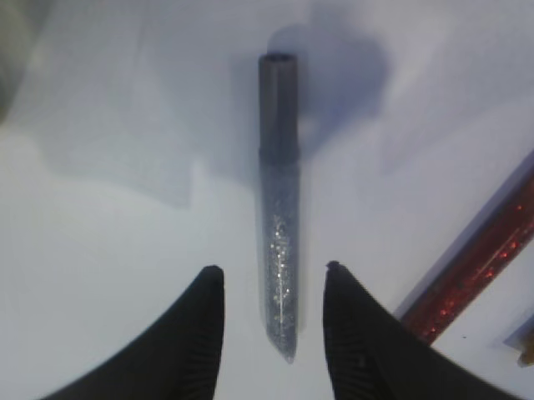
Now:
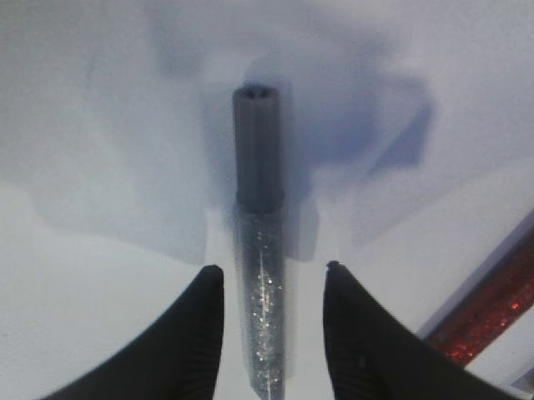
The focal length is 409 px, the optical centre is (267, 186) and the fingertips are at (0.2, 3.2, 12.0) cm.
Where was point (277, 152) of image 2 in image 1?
[295, 109]
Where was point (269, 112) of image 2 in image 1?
[289, 74]
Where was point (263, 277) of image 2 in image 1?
[280, 225]
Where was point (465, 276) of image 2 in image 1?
[467, 221]
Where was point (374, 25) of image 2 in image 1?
out of view
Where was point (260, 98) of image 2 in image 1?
[282, 62]
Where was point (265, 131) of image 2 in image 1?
[286, 89]
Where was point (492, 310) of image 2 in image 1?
[483, 260]
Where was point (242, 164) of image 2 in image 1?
[264, 120]
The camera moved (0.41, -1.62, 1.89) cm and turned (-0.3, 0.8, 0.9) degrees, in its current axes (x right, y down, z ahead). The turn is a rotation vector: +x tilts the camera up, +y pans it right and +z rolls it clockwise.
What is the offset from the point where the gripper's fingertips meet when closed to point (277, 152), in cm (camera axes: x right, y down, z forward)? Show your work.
Same point in image 1: (295, 109)
Lens distortion: small
Corrected for the turn = (295, 109) rotated by (0.3, -0.8, -0.9) degrees = (288, 106)
Shift in y = 106 - 152 = -46 px
Pixels from centre = 106 - 186 = -80 px
Depth = (focal length · move down - pixels from centre · move ahead) / shift = (409 · (-1.62) - (-80) · 1.89) / (-46) = (-662.58 - (-151.2)) / (-46) = -511.38 / (-46) = 11.1 cm
Right of the camera = (x - centre x) · depth / focal length = (277 - 267) · 11.1 / 409 = 0.3 cm
Down from the camera = (y - centre y) · depth / focal length = (152 - 186) · 11.1 / 409 = -0.9 cm
From the fingertips = (right, down, depth) - fingertips = (0.3, -0.9, 11.1) - (0.2, 3.2, 12.0) = (0.1, -4.1, -0.9) cm
If I closed now, would that point be between the fingertips? no
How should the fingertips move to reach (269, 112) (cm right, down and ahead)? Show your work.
Same point in image 1: (289, 74)
Lens distortion: small
Corrected for the turn = (289, 74) rotated by (0.3, -0.8, -0.9) degrees = (282, 71)
Shift in y = 71 - 112 = -41 px
Pixels from centre = 71 - 186 = -115 px
Depth = (focal length · move down - pixels from centre · move ahead) / shift = (409 · (-1.62) - (-115) · 1.89) / (-41) = (-662.58 - (-217.35)) / (-41) = -445.23 / (-41) = 10.9 cm
Right of the camera = (x - centre x) · depth / focal length = (269 - 267) · 10.9 / 409 = 0.1 cm
Down from the camera = (y - centre y) · depth / focal length = (112 - 186) · 10.9 / 409 = -2.0 cm
From the fingertips = (right, down, depth) - fingertips = (0.1, -2.0, 10.9) - (0.2, 3.2, 12.0) = (-0.1, -5.2, -1.1) cm
If I closed now, would that point be between the fingertips? no
